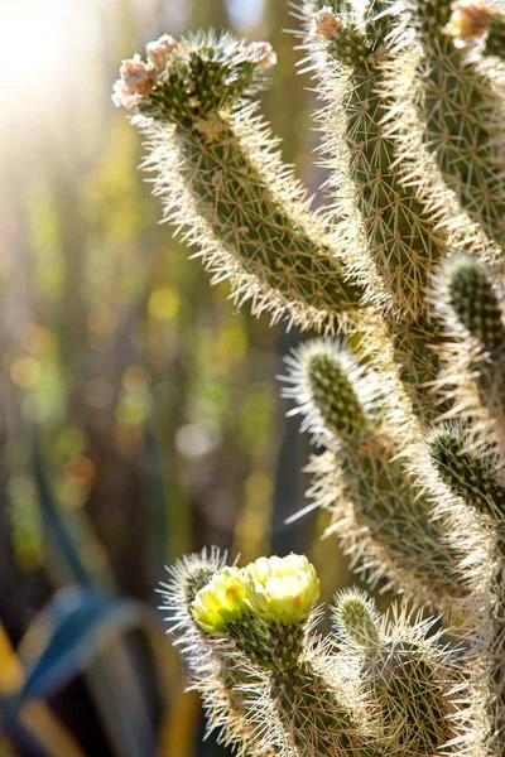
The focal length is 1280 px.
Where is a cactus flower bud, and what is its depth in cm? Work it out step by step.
Location: (282, 588)
Endpoints: (248, 586), (318, 591)
Size in the image = √((318 − 248)² + (591 − 586)²) = 70 px
Actual size ≈ 2.8 cm
Depth = focal length × actual size ÷ size in the image = 1280 × 2.8 ÷ 70 = 51.2 cm
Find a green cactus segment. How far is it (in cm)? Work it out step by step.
Location: (237, 183)
Endpoints: (169, 54), (318, 324)
Size in the image = √((318 − 169)² + (324 − 54)²) = 308 px
Actual size ≈ 14.5 cm
Depth = focal length × actual size ÷ size in the image = 1280 × 14.5 ÷ 308 = 60.3 cm
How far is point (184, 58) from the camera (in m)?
0.58
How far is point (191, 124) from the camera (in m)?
0.58
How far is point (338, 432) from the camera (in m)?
0.64
